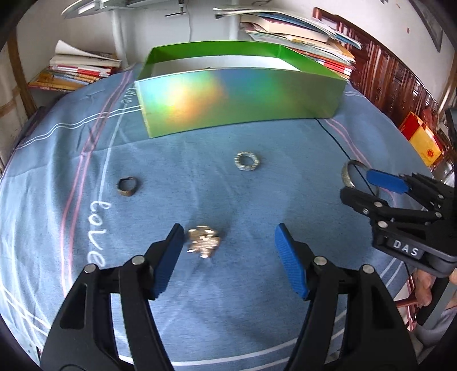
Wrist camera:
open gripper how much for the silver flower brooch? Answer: 2.3 cm
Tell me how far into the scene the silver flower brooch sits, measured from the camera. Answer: 11.9 cm
